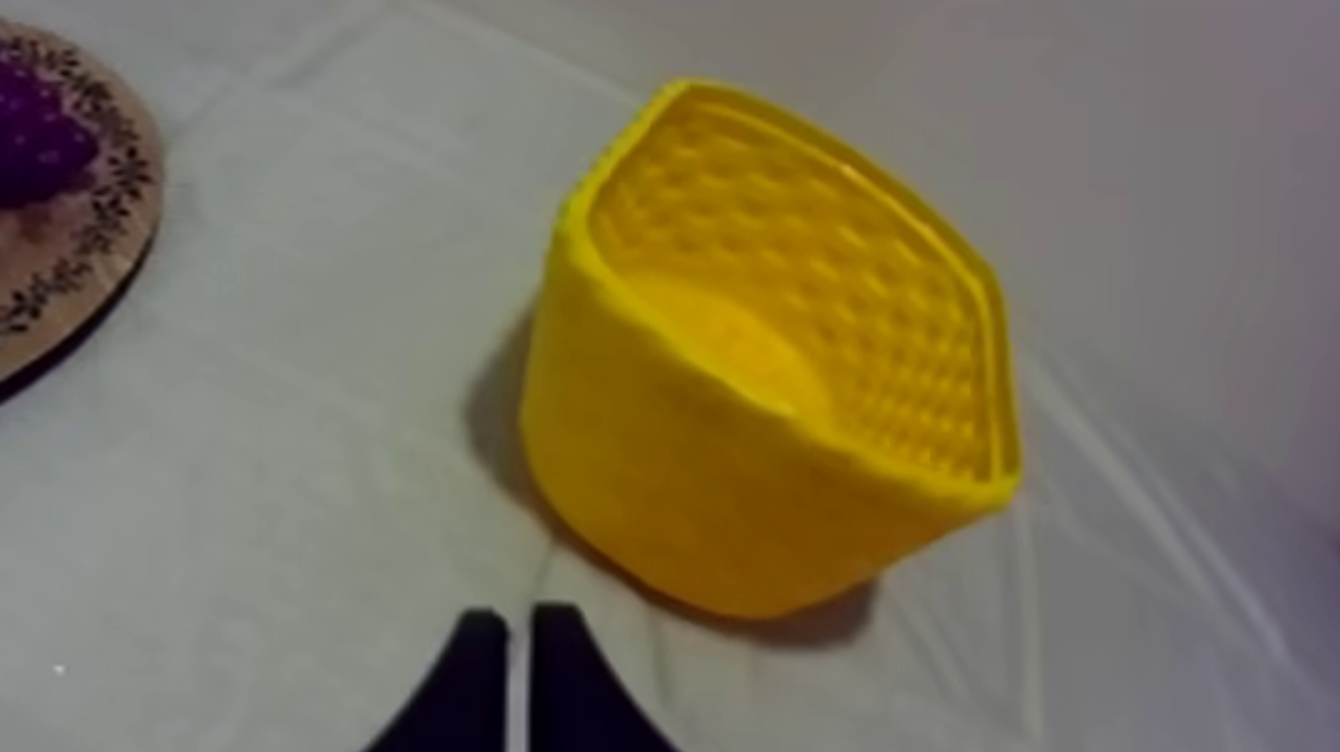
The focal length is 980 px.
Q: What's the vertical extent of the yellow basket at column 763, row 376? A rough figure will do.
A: It's 11cm tall.
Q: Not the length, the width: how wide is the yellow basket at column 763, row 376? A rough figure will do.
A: Just about 16cm.
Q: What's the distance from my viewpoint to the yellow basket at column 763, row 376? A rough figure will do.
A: Estimated at 46cm.
